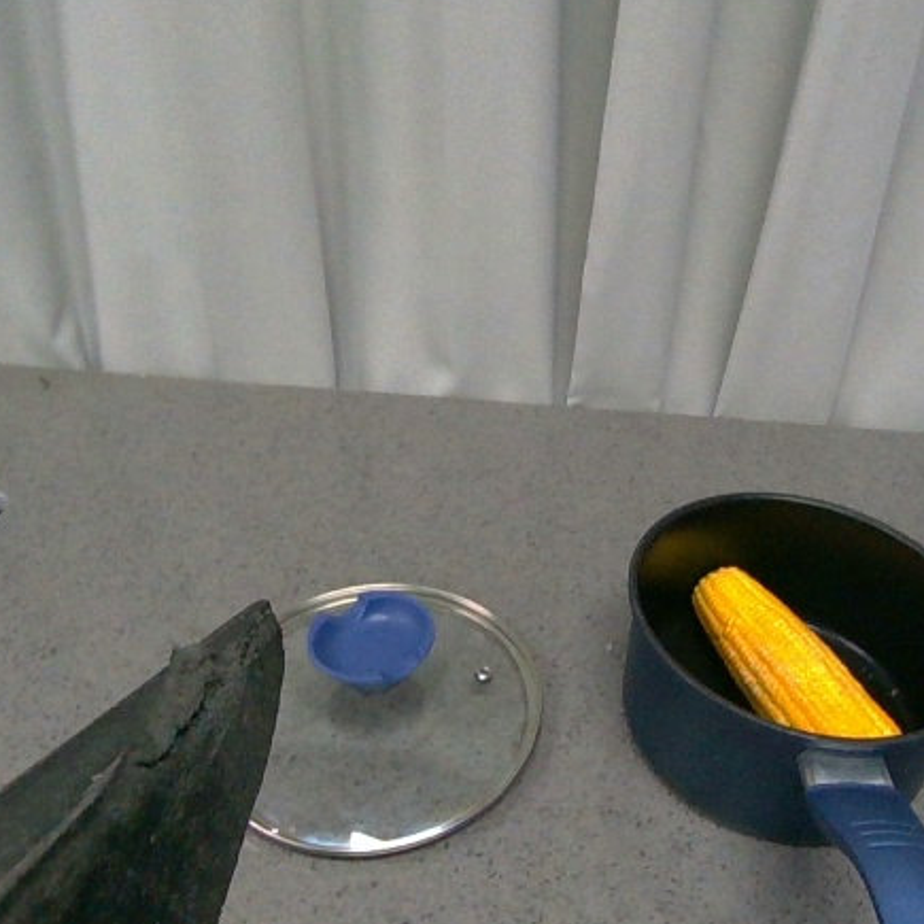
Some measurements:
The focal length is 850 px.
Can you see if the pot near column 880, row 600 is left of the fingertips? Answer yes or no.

no

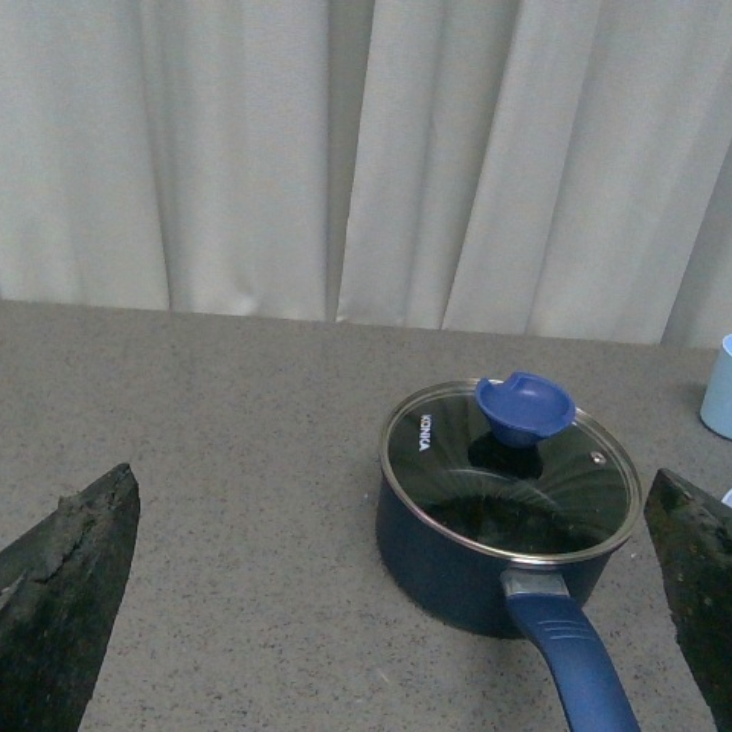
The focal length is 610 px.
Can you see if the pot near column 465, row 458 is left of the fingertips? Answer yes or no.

no

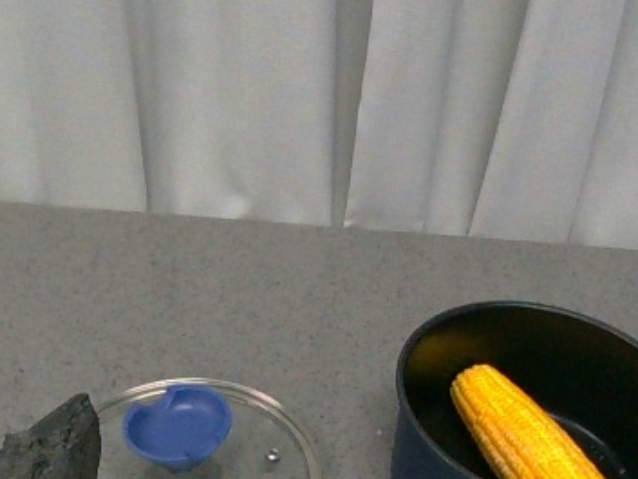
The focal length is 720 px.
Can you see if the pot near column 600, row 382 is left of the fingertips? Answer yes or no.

no

